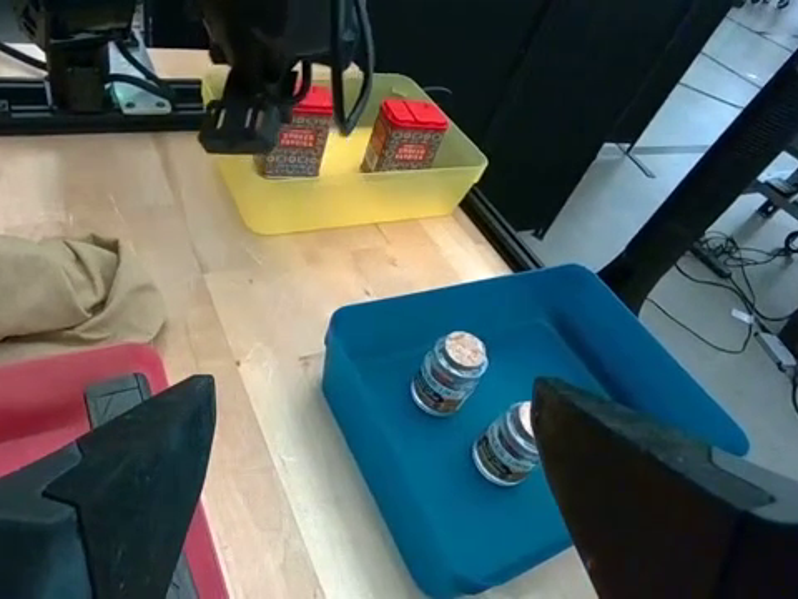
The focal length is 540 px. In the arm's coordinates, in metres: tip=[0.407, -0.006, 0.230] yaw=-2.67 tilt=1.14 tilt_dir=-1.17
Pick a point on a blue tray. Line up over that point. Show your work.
Blue tray: at (476, 531)
Where the gripper would land: below the image
Offset right in the image: about 0.129 m
Offset up in the image: about 0.073 m
Image right, in the arm's axes = (cos(yaw), sin(yaw)) = (cos(-2.67), sin(-2.67)) = (-0.891, -0.454)
Image up, in the arm's axes = (-sin(yaw), cos(yaw)) = (0.454, -0.891)
Move = offset right * image right + offset up * image up = 0.129 * (-0.891, -0.454) + 0.073 * (0.454, -0.891) = (-0.082, -0.124) m
Target = tip + move = (0.407, -0.006) + (-0.082, -0.124) = (0.325, -0.130) m
Length of the move = sqrt((-0.082)^2 + (-0.124)^2) = 0.149 m
Already lined up (within 0.02 m)? 0.149 >= 0.02, so no
